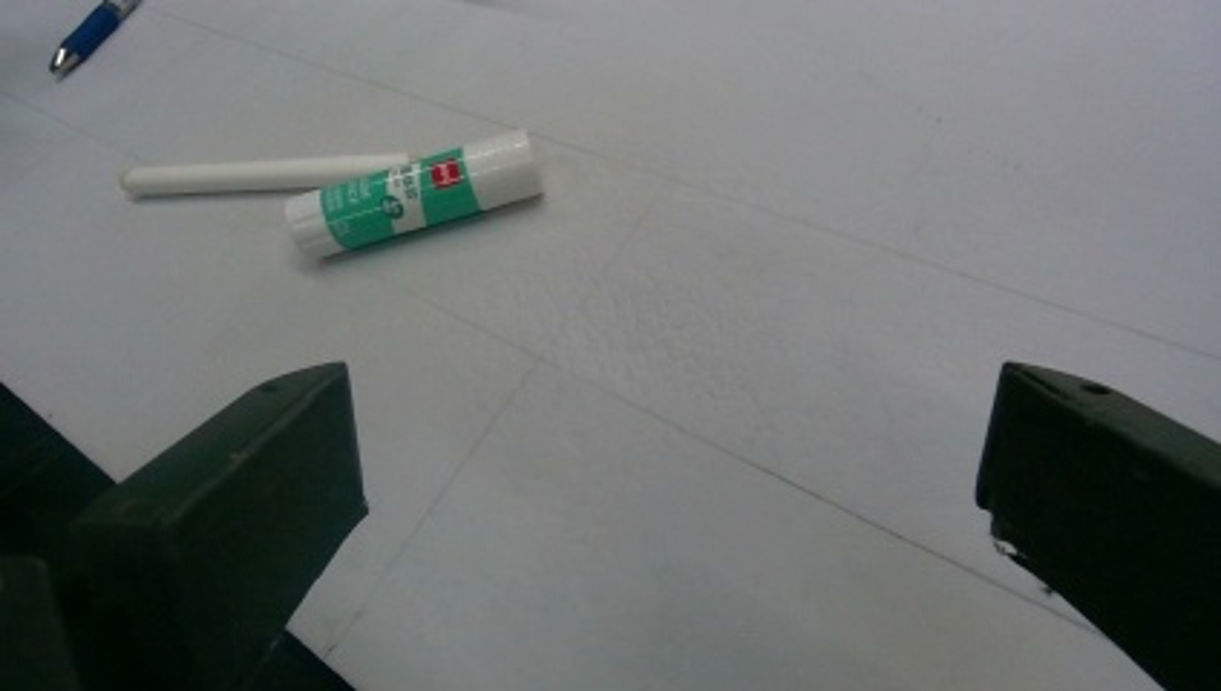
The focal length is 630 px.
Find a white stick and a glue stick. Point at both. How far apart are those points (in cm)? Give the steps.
White stick: pixel (295, 174), depth ~ 27.0 cm
Glue stick: pixel (465, 179), depth ~ 23.3 cm
Difference in the image plane ~ 8.3 cm
Depth difference = 27.0 - 23.3 = 3.7 cm
Straight-line distance = sqrt(difference in the image plane**2 + depth difference**2) = sqrt(8.3**2 + 3.7**2) = 9.1 cm
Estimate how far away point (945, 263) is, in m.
0.21
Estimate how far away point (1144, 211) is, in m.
0.21
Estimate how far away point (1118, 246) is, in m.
0.20
